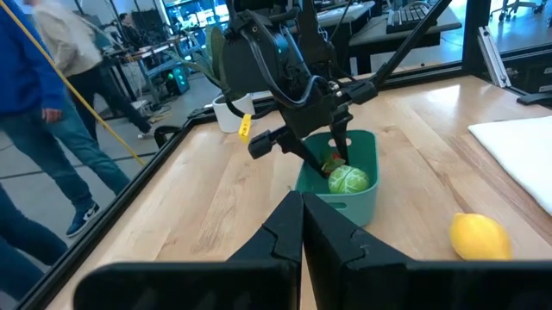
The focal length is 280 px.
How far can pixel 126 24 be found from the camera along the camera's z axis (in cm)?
399.6

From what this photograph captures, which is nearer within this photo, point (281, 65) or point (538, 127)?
point (281, 65)

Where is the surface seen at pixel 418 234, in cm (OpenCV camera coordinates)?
(15.2, 8.3, 30.0)

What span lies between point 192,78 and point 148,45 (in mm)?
1083

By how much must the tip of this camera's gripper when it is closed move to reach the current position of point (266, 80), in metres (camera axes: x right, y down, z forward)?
(-0.021, -0.094, 0.161)

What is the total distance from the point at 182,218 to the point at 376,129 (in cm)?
37.8

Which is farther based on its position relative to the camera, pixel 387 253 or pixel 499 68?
pixel 499 68

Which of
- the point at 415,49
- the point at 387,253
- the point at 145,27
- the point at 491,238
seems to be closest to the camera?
the point at 387,253

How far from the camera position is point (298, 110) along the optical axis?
311mm

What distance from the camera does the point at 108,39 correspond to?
365.2 cm

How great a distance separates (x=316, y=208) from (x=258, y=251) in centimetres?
3.2

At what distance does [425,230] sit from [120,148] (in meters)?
3.685

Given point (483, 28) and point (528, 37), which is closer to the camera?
point (483, 28)

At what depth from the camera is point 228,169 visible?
0.522m

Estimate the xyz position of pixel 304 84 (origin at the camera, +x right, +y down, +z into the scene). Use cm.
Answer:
(3.0, -8.5, 32.6)

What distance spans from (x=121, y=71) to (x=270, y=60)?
4398 millimetres

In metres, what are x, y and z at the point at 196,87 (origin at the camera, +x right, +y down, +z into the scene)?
(-1.459, -1.254, 4.957)

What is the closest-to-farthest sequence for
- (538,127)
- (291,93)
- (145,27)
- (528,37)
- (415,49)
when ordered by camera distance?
1. (291,93)
2. (538,127)
3. (415,49)
4. (528,37)
5. (145,27)

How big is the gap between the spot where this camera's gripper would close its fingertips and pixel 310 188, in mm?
285

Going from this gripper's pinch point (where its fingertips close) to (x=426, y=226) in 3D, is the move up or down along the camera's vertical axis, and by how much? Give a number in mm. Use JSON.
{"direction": "down", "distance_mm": 57}

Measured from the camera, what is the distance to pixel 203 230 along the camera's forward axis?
0.386m

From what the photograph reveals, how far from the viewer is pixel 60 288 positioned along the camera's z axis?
0.344 metres

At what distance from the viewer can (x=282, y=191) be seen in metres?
0.424

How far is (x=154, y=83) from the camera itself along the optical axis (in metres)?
4.470

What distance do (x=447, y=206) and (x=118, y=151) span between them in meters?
3.583

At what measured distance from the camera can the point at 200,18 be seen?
174.22 inches

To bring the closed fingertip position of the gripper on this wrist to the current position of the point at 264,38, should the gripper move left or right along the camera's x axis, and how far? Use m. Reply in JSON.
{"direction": "left", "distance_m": 0.023}
